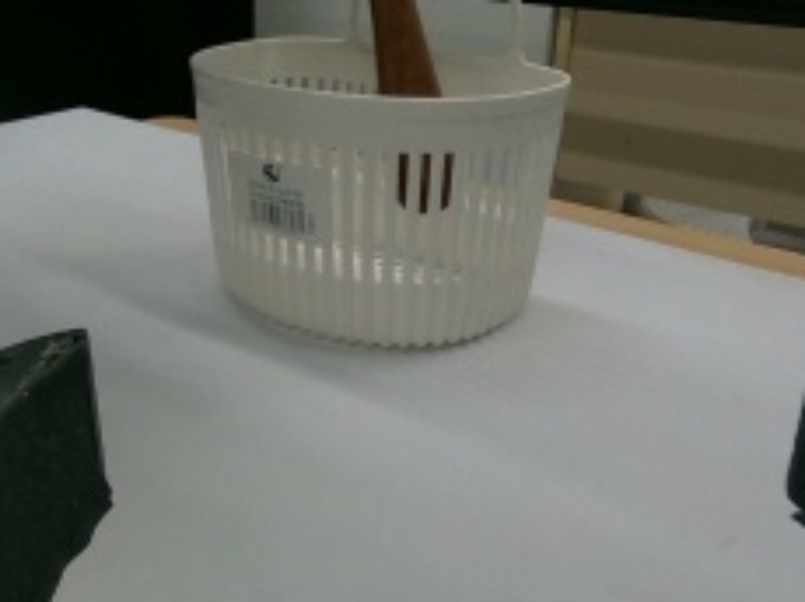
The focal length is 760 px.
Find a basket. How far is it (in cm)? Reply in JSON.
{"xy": [386, 225], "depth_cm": 28.3}
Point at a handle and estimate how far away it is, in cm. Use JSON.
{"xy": [400, 22], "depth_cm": 31.2}
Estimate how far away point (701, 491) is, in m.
0.238
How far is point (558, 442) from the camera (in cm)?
25.9
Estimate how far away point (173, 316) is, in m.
0.330
